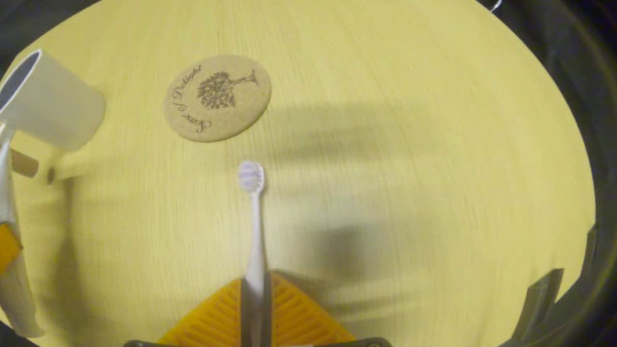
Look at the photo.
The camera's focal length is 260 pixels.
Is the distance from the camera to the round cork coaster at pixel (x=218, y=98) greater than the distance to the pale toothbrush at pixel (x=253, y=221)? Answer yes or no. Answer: Yes.
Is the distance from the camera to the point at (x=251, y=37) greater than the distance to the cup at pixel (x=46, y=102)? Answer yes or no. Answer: Yes.
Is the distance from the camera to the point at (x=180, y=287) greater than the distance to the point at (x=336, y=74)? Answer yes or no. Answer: No.
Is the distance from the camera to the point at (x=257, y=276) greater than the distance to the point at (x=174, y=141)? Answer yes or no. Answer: No.
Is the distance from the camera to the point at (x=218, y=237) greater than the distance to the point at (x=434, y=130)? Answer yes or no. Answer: No.
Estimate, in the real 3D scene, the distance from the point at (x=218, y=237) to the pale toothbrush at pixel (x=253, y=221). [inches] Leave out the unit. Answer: 1.1
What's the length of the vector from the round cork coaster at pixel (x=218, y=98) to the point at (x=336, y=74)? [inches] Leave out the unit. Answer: 4.0
